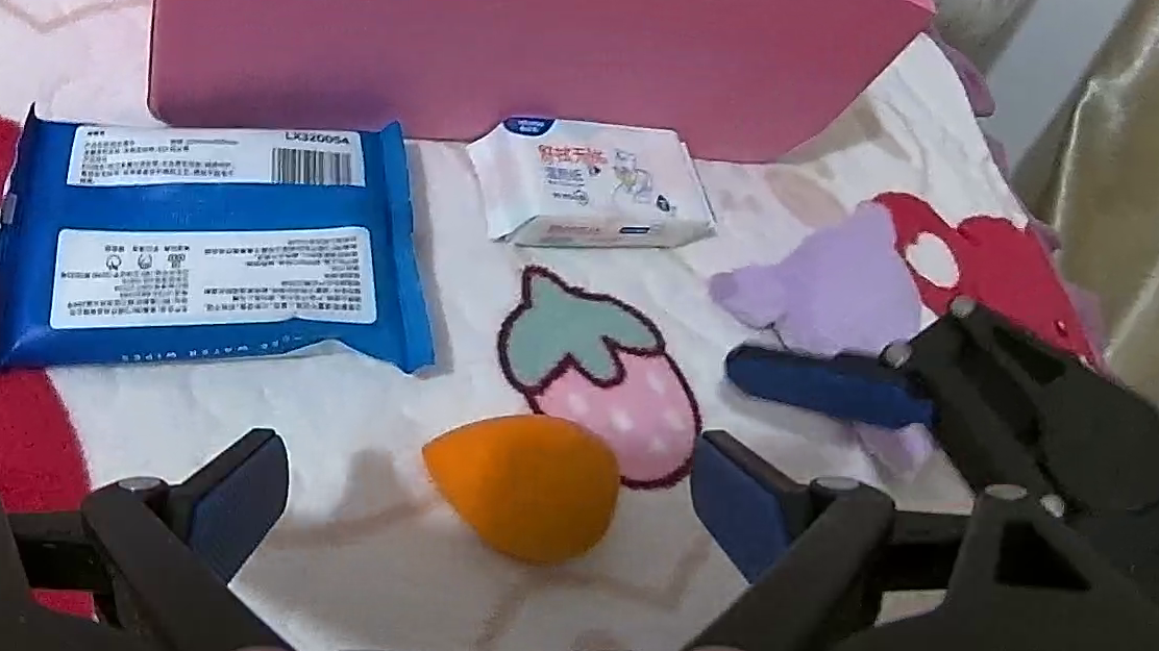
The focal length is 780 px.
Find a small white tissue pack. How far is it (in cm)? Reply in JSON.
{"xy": [593, 186], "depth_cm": 27.0}
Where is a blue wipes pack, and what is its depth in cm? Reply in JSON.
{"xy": [212, 244], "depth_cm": 20.8}
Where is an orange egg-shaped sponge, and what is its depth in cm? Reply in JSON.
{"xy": [524, 499], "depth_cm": 19.5}
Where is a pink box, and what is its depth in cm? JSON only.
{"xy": [507, 15], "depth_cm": 22.7}
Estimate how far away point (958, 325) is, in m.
0.185
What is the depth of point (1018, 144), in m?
0.809
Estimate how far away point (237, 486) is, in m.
0.120
